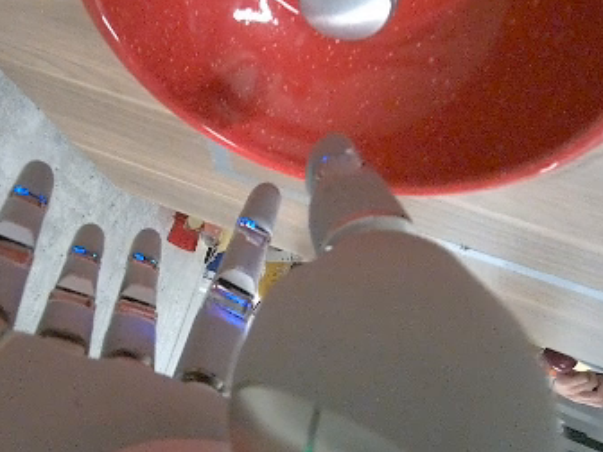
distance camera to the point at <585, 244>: 31.8 cm
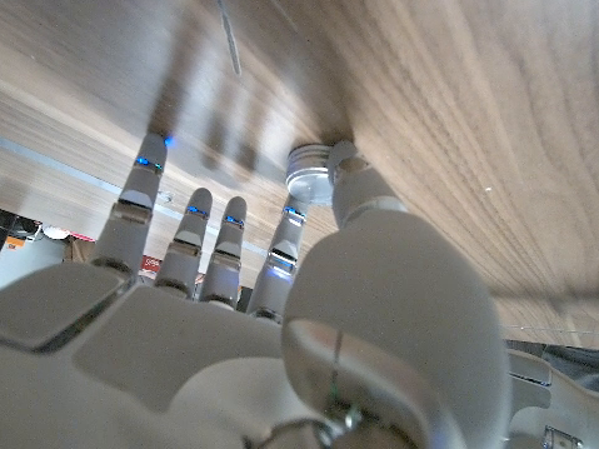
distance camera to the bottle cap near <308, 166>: 12.6 cm
